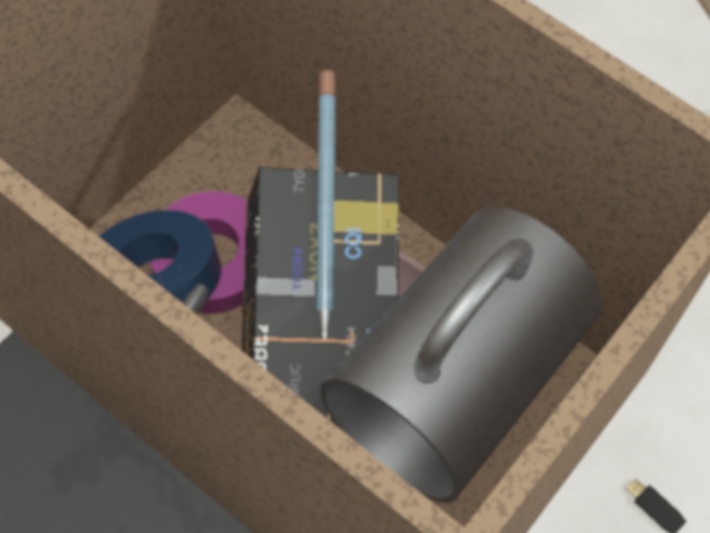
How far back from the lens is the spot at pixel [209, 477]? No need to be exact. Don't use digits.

Five hundred seventy-eight millimetres.

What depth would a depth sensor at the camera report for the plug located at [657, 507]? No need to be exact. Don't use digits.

Six hundred eighteen millimetres.

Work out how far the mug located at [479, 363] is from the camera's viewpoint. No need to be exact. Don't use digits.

Four hundred seventy-four millimetres.

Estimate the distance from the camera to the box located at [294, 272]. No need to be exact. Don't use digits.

Five hundred thirty-seven millimetres.

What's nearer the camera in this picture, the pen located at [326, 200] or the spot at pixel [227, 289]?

The pen located at [326, 200].

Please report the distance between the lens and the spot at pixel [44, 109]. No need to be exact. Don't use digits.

Five hundred seventy-six millimetres.

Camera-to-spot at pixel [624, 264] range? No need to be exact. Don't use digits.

Five hundred seventy-one millimetres.

